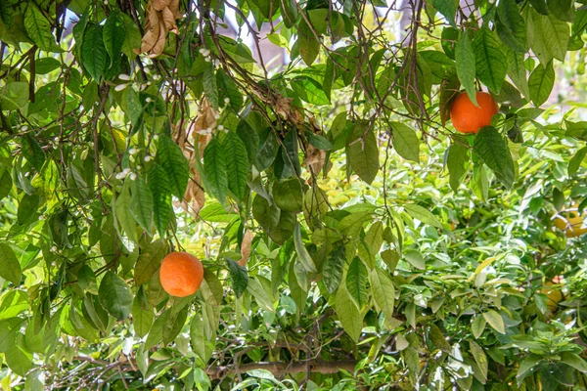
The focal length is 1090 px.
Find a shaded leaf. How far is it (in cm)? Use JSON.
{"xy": [466, 65], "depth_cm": 151.4}
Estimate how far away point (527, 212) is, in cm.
282.6
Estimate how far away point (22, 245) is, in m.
2.21
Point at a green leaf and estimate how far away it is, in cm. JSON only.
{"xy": [160, 197], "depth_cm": 141.4}
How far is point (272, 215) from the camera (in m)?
1.82
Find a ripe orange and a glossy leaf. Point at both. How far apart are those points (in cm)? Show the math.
Ripe orange: at (473, 112), depth ≈ 179.2 cm
Glossy leaf: at (115, 295), depth ≈ 181.8 cm
Offset in the image plane ≈ 66.4 cm
Depth offset = 181.8 − 179.2 = 2.6 cm
Total distance = √(offset in the image plane² + depth offset²) = √(66.4² + 2.6²) = 66.5 cm
